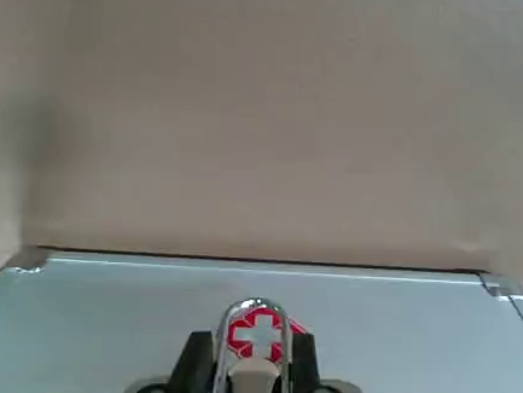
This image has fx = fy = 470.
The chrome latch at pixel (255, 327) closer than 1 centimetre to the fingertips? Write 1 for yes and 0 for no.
0

